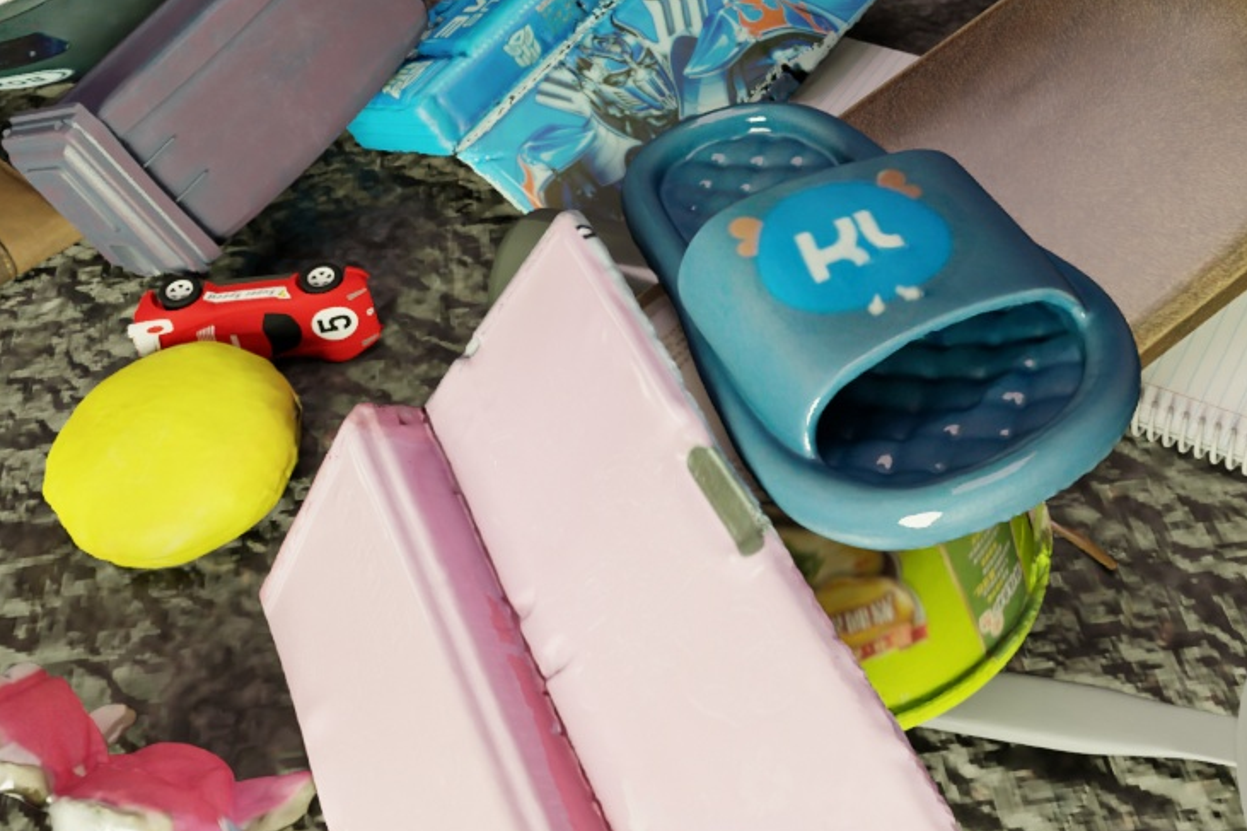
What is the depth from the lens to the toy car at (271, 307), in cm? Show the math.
Edge pixels: (132, 317), (383, 328)
Real size parallel to the image plane ≈ 9.7 cm
Size in the image = √((383 - 132)² + (328 - 317)²) = 251 px
Focal length ≈ 1570 px
Depth = focal length × real size / size in the image = 1570 × 9.7 / 251 = 60.7 cm
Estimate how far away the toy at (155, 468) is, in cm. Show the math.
Edge pixels: (47, 455), (298, 455)
Real size parallel to the image plane ≈ 9.0 cm
Size in the image = 298 - 47 = 251 px
Depth = focal length × real size / size in the image = 1570 × 9.0 / 251 = 56.3 cm
